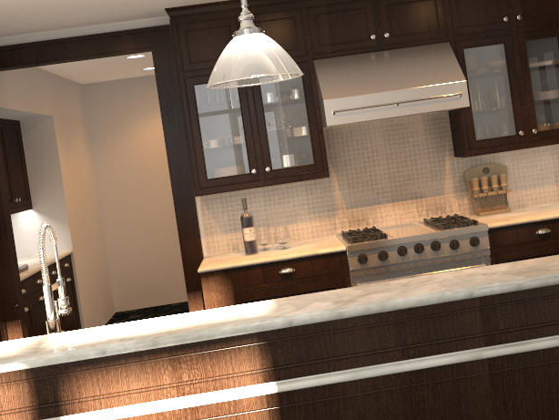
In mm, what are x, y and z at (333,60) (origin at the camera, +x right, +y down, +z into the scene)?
(360, -994, 5290)

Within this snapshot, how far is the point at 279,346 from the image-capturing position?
2397mm

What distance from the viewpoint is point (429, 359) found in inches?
94.1

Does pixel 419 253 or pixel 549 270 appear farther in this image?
pixel 419 253

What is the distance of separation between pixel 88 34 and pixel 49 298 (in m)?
3.19

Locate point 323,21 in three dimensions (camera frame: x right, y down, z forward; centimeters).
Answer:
(29, -126, 530)

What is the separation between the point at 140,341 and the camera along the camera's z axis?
93.1 inches

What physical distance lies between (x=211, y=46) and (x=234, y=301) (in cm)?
167

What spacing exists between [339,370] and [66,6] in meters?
3.26

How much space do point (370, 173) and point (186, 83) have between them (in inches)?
56.5

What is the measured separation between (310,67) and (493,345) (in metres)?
3.23

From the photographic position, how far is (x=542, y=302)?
2409 millimetres

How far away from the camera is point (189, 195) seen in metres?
5.64

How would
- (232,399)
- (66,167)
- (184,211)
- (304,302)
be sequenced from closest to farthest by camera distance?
(232,399), (304,302), (184,211), (66,167)

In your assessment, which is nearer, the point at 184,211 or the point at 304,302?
the point at 304,302

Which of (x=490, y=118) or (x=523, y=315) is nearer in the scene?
(x=523, y=315)

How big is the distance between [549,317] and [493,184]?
3282 millimetres

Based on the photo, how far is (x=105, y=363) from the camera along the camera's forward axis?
2.38 metres

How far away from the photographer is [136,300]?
9251mm

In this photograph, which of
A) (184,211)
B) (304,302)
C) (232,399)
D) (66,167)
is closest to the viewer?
(232,399)

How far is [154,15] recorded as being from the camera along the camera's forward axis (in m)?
5.42

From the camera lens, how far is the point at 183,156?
562 cm

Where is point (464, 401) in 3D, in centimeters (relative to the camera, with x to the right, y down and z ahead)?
(56, 57, 243)
